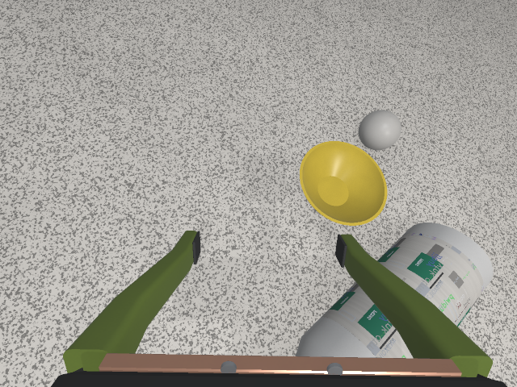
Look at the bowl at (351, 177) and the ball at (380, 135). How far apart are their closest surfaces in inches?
0.7 inches
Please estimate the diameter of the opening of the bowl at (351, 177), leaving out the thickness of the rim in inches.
3.0 inches
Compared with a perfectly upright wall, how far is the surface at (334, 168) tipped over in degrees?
52°
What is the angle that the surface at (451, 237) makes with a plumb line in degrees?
59°
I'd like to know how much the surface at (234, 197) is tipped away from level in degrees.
0°
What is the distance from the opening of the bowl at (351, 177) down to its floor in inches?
0.9 inches
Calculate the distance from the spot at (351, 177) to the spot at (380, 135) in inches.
1.9 inches
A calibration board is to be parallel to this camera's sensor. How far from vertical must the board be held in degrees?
65°
